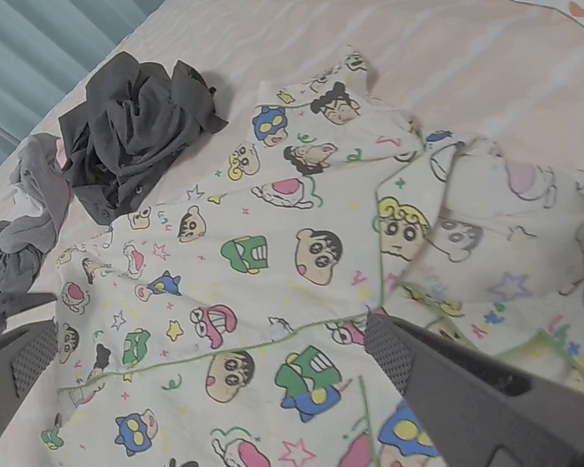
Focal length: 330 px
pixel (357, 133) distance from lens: 0.269 m
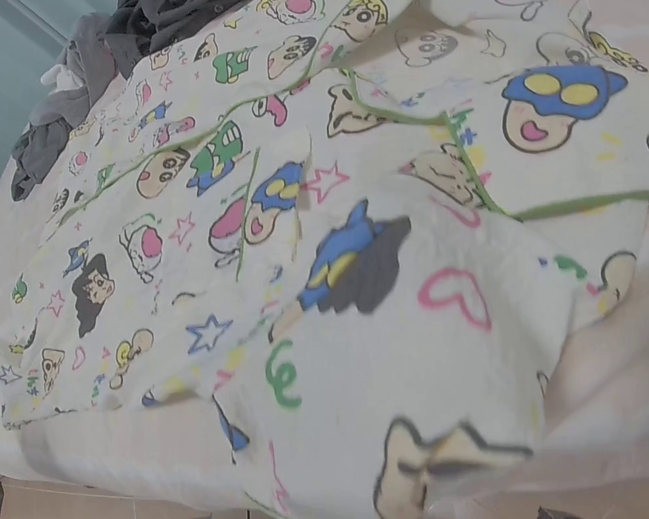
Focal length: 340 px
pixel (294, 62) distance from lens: 0.242 m
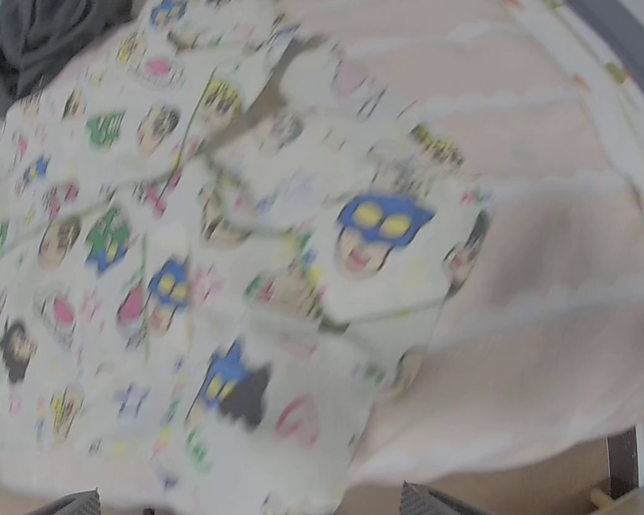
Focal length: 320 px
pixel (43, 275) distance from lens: 0.213 m
